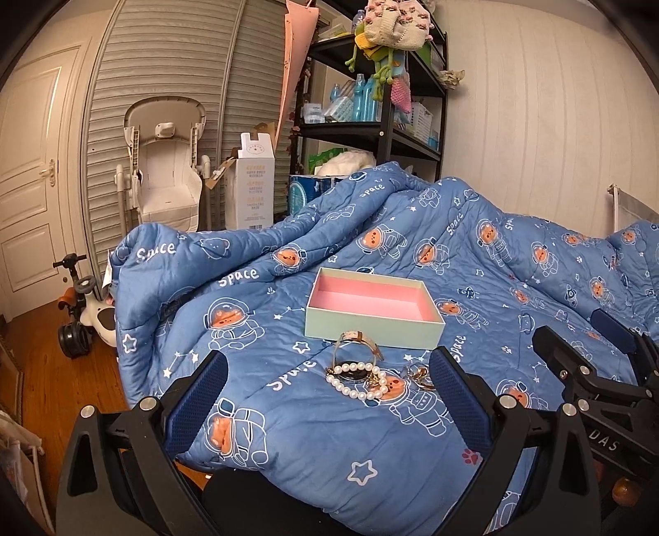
direct distance the tan strap at (x=357, y=339)–the white tall carton at (x=255, y=186) (millimeters): 575
the blue space-print quilt at (x=288, y=412) z distance from camera (millimeters): 227
the tan strap at (x=357, y=339) observed depth (millimeters): 286
larger camera distance the white tall carton at (x=255, y=186) or the baby chair at (x=168, y=165): baby chair
the surface at (x=247, y=323) camera range (millimeters): 346
the surface at (x=528, y=213) camera range (millimeters): 1105
the surface at (x=479, y=371) depth from viewpoint (millimeters): 304
Euclidean distance the baby chair at (x=168, y=165) to the blue space-print quilt at (x=288, y=412) (millimeters): 1432
